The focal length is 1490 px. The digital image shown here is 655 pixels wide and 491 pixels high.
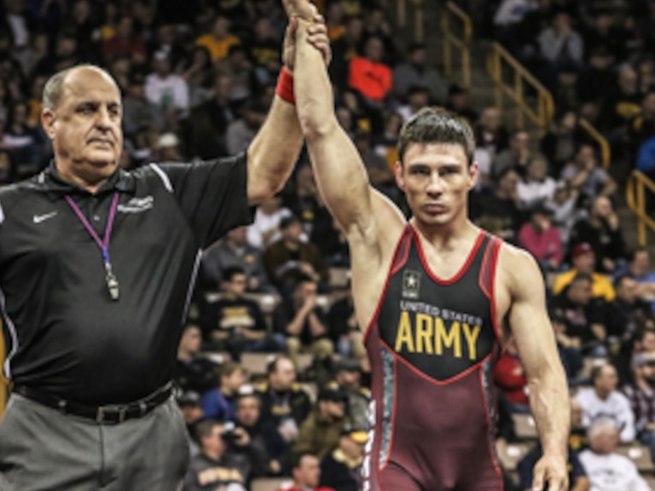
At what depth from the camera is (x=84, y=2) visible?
59.2 ft

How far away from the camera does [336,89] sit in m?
18.2

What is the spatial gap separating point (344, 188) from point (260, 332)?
321 inches

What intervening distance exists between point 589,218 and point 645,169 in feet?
7.55

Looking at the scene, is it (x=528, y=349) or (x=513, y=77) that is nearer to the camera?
(x=528, y=349)

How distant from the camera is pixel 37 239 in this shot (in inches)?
206

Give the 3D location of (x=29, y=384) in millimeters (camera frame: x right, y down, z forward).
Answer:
(-1042, 488, 5198)

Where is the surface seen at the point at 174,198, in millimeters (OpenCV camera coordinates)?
(-563, -174, 5481)

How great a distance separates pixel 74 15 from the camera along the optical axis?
18.0 meters

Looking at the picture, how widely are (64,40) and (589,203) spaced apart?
6266mm

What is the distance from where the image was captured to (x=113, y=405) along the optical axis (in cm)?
514

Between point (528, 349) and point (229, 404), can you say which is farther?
point (229, 404)

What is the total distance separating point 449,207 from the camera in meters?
5.64

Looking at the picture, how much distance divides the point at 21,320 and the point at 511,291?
1828 millimetres

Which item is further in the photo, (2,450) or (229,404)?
(229,404)

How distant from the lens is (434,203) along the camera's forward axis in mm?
5646

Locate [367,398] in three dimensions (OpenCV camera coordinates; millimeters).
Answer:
(331, 1278, 12452)

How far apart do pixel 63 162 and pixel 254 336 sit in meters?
8.28

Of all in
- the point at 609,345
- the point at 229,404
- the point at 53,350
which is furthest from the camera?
the point at 609,345

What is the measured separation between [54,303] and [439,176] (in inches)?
60.1

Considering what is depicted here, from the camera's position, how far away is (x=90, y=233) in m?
5.27

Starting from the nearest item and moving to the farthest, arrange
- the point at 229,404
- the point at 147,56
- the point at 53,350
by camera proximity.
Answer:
the point at 53,350 → the point at 229,404 → the point at 147,56

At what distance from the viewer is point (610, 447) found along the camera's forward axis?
40.5 ft
